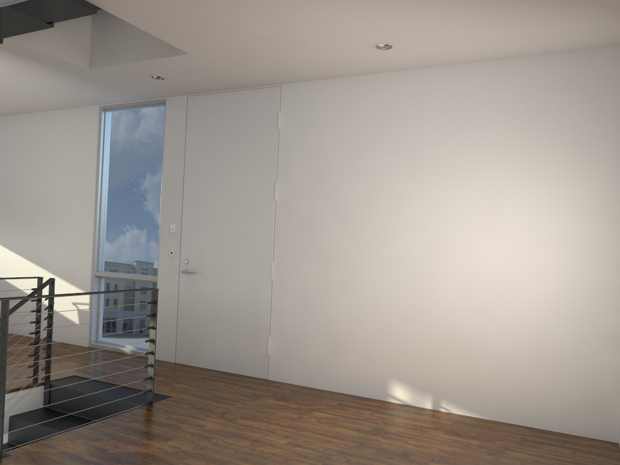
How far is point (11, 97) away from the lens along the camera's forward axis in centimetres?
473

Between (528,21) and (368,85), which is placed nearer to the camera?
(528,21)

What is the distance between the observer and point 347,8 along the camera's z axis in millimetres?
2687

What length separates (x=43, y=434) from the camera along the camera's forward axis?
328 cm

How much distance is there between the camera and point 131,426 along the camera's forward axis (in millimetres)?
2856

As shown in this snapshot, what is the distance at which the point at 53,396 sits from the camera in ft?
11.8

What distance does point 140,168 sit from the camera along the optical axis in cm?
471

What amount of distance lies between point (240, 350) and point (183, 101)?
6.82 ft

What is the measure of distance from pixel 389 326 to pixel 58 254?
331 centimetres

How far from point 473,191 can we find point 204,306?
2.23 m

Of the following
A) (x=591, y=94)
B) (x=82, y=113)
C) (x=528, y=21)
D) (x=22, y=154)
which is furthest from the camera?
(x=22, y=154)

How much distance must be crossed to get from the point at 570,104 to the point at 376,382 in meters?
2.09

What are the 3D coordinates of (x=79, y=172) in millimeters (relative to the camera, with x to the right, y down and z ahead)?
(-2132, -688, 4967)

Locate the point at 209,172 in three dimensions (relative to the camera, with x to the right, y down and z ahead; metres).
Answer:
(-0.80, -0.59, 4.27)

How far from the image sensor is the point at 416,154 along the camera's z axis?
11.5ft

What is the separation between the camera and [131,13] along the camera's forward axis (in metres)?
2.87

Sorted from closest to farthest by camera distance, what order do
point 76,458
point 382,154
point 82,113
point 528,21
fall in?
point 76,458 < point 528,21 < point 382,154 < point 82,113

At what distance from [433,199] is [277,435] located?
5.69ft

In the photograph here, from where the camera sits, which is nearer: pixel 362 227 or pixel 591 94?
pixel 591 94

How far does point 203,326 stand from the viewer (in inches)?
168

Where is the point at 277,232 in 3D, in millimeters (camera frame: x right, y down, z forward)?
(-240, -102, 3977)

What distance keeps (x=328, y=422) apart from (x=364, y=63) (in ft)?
7.34

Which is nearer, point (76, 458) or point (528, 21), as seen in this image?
point (76, 458)
